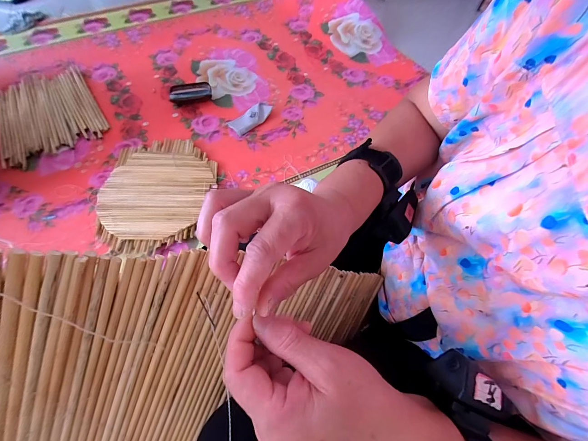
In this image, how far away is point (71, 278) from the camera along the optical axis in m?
0.17

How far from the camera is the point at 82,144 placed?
94.3cm

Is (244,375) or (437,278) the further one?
(437,278)

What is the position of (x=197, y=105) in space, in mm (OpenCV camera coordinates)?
(-364, -434, 1041)

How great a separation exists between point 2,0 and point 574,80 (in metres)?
2.46

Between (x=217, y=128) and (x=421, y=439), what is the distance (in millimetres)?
1026

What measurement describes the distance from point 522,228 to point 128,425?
38.2cm

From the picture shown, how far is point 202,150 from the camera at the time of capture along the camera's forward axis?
0.93 m

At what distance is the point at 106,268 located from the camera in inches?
7.13

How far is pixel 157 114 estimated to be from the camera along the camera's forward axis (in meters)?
1.04

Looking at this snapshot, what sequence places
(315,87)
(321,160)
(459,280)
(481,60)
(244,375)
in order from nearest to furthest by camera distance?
(244,375), (481,60), (459,280), (321,160), (315,87)

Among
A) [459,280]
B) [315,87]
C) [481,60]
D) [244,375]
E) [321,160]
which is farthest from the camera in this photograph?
[315,87]

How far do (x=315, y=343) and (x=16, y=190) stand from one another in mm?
1122

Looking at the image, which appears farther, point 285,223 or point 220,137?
point 220,137

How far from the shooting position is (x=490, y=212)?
8.35 inches

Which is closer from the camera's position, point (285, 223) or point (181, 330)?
point (285, 223)

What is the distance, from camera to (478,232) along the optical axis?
0.22 meters

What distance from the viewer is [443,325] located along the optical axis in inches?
11.03

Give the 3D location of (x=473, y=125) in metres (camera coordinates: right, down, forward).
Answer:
(0.165, -0.088, 0.253)

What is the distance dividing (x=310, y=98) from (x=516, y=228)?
1045 mm

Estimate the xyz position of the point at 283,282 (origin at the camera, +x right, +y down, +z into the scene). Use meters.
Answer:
(-0.007, 0.041, 0.184)

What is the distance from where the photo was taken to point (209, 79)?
1140mm

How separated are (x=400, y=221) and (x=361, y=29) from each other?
1.37 metres
